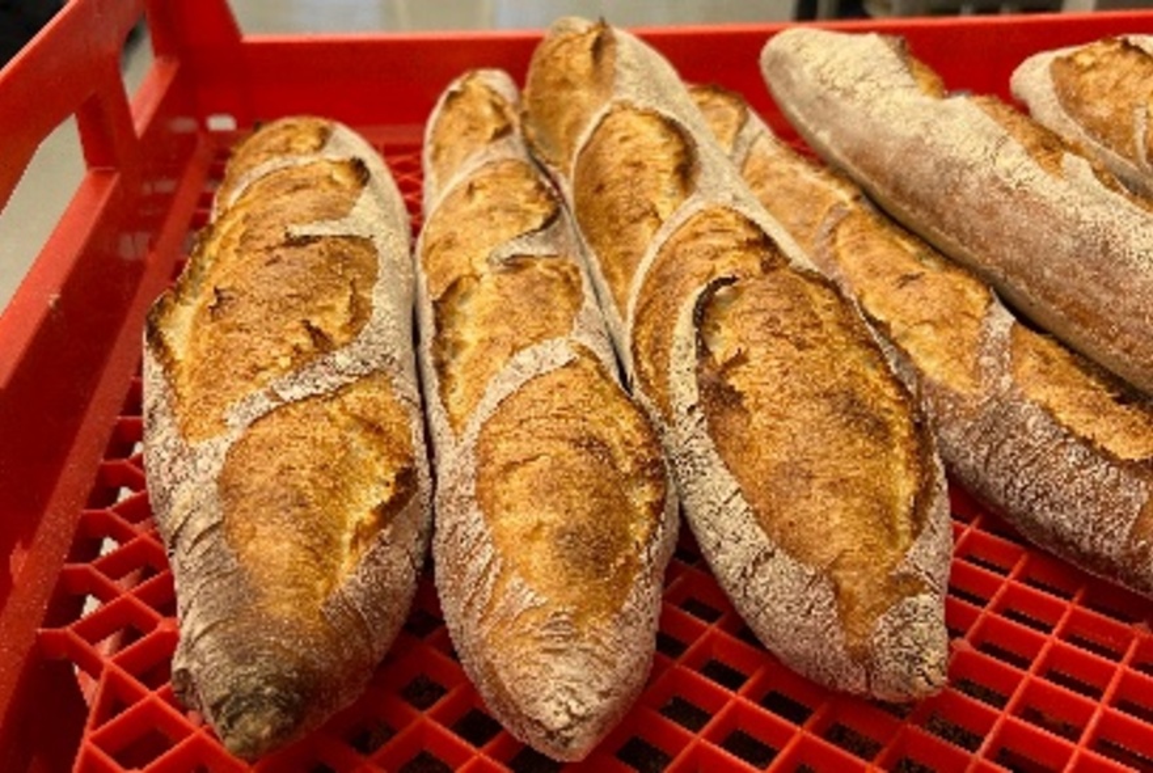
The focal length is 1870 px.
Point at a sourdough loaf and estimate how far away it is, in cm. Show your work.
Position in the image: (751, 375)
Opposite edges: (562, 24), (919, 695)
Span in pixels = sqrt((919 - 562)^2 + (695 - 24)^2) = 760 px
Real span ≈ 31.9 cm
Depth = focal length * real span / span in pixels = 1870 * 31.9 / 760 = 78.5 cm
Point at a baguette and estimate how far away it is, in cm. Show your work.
Position in the image: (532, 443)
Opposite edges: (469, 76), (579, 757)
Span in pixels = sqrt((579 - 469)^2 + (757 - 76)^2) = 690 px
Real span ≈ 28.2 cm
Depth = focal length * real span / span in pixels = 1870 * 28.2 / 690 = 76.4 cm
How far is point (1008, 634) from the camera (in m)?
0.775
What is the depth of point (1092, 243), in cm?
85.6
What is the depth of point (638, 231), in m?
0.905
